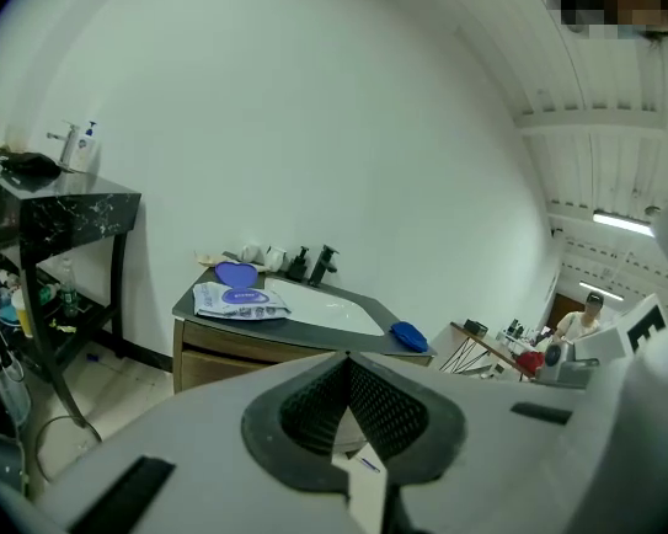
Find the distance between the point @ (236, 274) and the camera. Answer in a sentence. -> From the look of it, the point @ (236, 274) is 451 millimetres from the camera.
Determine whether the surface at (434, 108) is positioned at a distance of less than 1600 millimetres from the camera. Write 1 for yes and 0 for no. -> 1
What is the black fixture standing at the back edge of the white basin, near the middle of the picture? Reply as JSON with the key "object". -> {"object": "faucet"}
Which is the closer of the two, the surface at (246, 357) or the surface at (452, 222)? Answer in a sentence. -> From the camera's viewpoint, the closer of the surface at (246, 357) and the surface at (452, 222) is the surface at (246, 357).
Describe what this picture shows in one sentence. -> A wide-angle view past a gripper shows a washbasin counter with a wipes-like packet and blue items against a white wall, a dark marbled stand on the left, and a person in a cap in the background on the right.
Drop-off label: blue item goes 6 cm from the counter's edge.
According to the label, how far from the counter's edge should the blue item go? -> The blue item should go 6 cm from the counter's edge.
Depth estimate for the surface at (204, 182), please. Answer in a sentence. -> The depth of the surface at (204, 182) is 597 millimetres.
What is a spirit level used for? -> A spirit level is used to check whether a surface is perfectly horizontal or vertical.
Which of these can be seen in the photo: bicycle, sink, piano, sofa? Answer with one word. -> Sink
